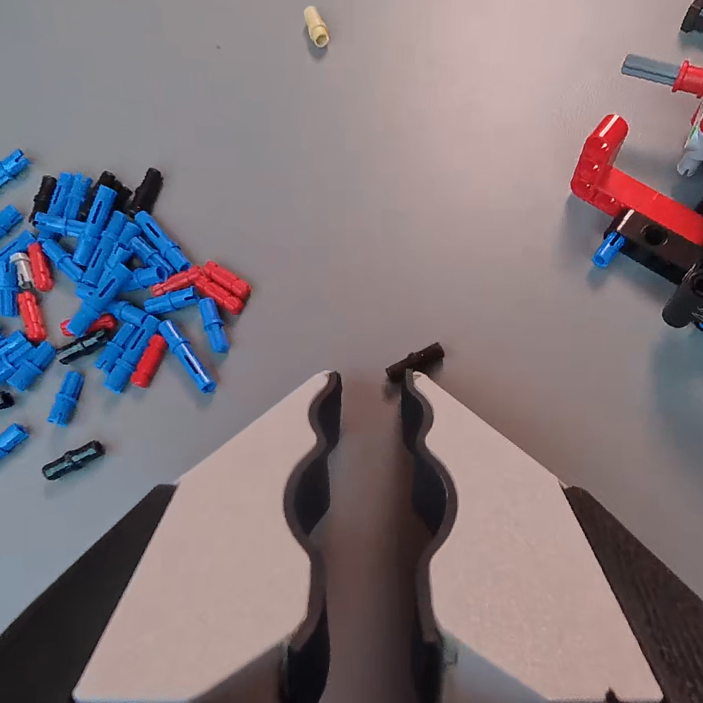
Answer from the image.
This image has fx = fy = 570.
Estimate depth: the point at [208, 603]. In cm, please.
7.1 centimeters.
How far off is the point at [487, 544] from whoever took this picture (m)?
Its depth is about 0.080 meters.
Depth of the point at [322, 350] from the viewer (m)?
Maybe 0.163 meters.
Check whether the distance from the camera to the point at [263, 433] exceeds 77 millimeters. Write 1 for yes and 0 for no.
1
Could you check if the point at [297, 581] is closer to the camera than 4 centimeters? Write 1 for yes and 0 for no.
0
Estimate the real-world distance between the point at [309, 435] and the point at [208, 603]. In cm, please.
4.0 centimeters or so.
